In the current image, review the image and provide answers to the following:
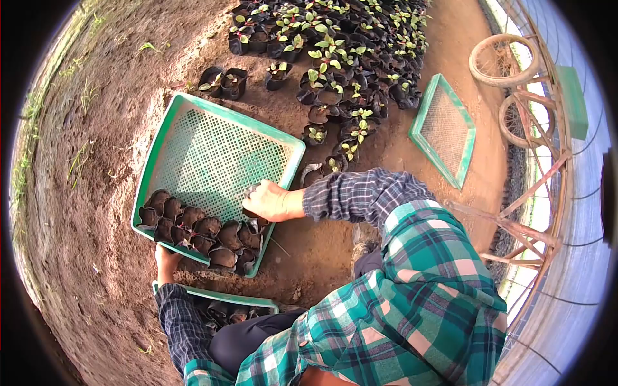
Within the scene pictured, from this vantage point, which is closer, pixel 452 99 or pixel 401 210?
pixel 401 210

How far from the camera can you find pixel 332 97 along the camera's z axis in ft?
1.829

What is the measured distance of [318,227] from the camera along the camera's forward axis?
0.638 meters

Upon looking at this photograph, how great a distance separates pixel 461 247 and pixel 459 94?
136.3 centimetres

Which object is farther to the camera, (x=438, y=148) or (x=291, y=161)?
(x=438, y=148)

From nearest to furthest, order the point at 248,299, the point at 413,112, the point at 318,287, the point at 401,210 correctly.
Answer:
1. the point at 401,210
2. the point at 248,299
3. the point at 318,287
4. the point at 413,112

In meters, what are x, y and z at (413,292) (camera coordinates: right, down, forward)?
(0.088, 0.082, 0.143)

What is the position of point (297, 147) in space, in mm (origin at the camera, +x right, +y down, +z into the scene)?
(-42, -145, 553)

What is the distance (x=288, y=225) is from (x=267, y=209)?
17.4cm

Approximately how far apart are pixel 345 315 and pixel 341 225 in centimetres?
44.3

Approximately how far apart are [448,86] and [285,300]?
127.0cm

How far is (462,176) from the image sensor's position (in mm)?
837

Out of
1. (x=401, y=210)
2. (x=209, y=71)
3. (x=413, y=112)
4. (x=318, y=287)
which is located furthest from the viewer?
(x=413, y=112)

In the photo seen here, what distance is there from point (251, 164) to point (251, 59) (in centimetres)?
35.3

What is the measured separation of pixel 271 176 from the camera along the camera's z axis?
0.574 meters

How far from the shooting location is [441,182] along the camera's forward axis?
34.64 inches

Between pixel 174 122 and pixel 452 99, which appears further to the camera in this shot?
pixel 452 99

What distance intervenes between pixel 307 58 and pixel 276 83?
185 millimetres

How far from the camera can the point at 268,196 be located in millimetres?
445

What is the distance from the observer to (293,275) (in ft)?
2.099

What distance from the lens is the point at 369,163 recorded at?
69.1cm

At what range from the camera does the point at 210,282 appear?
0.558 meters

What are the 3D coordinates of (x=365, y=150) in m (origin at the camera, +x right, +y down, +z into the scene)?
(0.191, -0.173, 0.683)
